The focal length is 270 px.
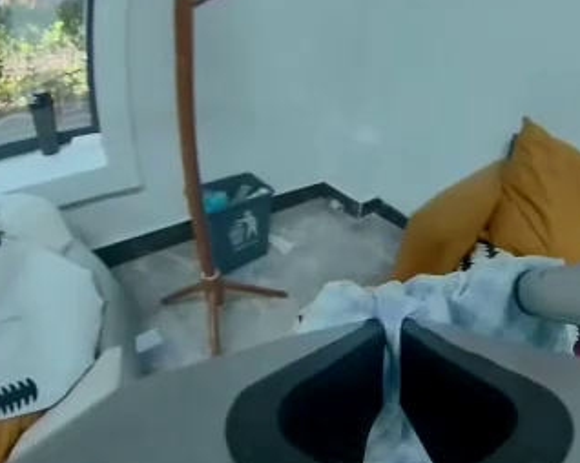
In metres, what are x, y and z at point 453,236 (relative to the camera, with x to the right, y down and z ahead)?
(0.305, 0.017, 0.463)

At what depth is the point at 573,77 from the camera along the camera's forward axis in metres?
0.45

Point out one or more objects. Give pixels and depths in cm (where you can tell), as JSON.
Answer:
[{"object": "small bin", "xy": [234, 219], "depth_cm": 91.1}, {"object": "cloth", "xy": [398, 420]}, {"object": "wooden coat stand", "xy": [186, 48], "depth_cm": 40.3}]

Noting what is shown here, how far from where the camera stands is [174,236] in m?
1.09

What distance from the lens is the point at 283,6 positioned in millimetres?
801

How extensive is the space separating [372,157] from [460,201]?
766 mm

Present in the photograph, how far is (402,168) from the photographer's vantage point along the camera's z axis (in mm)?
1108

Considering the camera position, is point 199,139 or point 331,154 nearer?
point 199,139

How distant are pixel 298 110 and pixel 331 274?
0.68 meters

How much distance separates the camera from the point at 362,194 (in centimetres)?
130.1

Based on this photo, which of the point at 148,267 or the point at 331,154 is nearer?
the point at 148,267

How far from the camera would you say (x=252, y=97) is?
96.1cm

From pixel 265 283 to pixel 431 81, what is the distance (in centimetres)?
97.8

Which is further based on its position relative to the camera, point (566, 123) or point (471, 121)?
point (471, 121)

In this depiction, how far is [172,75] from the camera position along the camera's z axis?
78.6 cm

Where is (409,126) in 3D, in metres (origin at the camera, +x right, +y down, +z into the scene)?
(0.480, -0.433, 1.002)

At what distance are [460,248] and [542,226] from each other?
0.749 feet

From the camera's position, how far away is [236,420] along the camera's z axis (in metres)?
0.06
